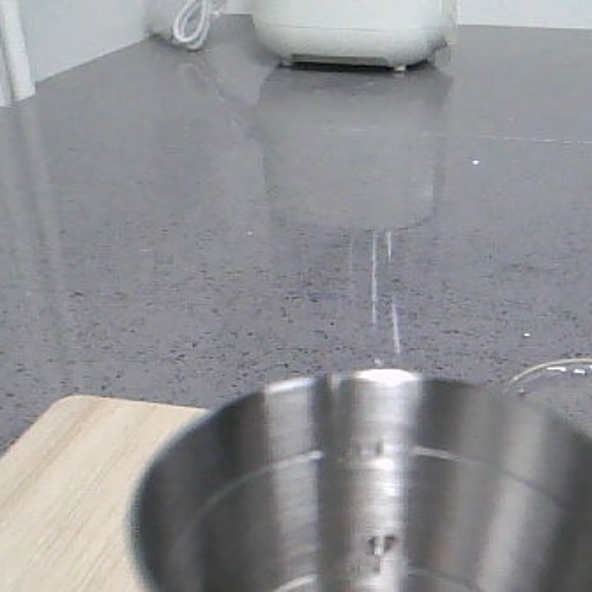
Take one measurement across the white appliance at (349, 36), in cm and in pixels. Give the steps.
Actual size ≈ 20.5 cm
Endpoints: (257, 36), (451, 36)
Size in pixels = 451 - 257 = 194 px
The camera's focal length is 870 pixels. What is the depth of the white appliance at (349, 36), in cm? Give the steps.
Distance = focal length · actual size / size in pixels = 870 · 20.5 / 194 = 91.9 cm
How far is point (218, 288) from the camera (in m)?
0.438
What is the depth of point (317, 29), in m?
0.889
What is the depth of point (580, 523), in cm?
11.6
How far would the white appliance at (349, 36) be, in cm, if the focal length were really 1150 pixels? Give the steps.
Distance = focal length · actual size / size in pixels = 1150 · 20.5 / 194 = 121.5 cm
